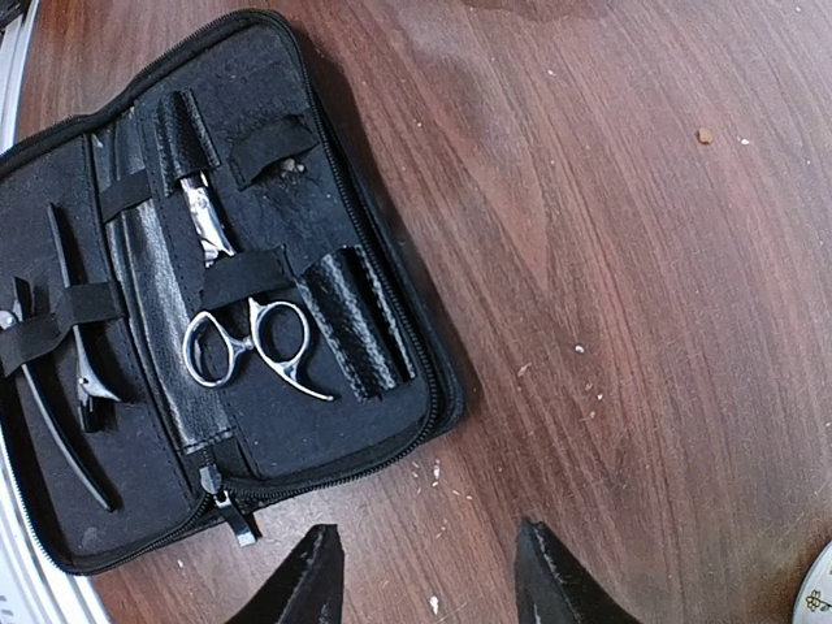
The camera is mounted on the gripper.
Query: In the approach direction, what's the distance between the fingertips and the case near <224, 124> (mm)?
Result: 132 millimeters more.
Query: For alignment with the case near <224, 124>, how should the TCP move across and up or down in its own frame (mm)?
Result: About 92 millimeters left and 94 millimeters up.
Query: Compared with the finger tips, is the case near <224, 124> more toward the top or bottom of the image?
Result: The case near <224, 124> is closer to the top edge than the finger tips.
